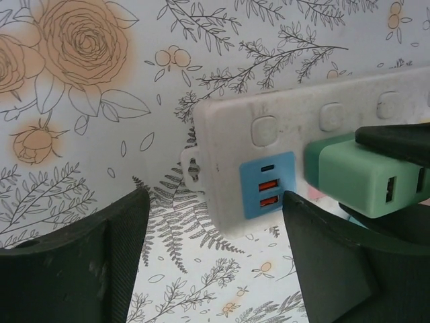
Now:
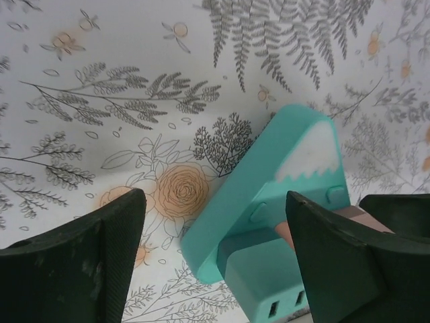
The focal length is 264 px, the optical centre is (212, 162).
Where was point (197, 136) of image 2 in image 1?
out of view
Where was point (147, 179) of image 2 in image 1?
out of view
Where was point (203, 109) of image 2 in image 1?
out of view
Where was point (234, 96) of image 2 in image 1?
out of view
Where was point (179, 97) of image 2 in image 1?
out of view
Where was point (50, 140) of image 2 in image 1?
out of view
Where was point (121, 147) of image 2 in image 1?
out of view
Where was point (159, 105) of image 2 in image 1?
out of view
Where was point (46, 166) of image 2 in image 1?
out of view
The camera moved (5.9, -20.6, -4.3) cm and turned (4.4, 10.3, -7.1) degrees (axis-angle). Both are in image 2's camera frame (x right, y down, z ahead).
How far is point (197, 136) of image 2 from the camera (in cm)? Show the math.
In image 1: out of view, so can't triangulate
Depth by eye ≈ 18.0 cm
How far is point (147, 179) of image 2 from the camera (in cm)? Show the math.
In image 1: out of view, so can't triangulate
Depth by eye ≈ 17.2 cm
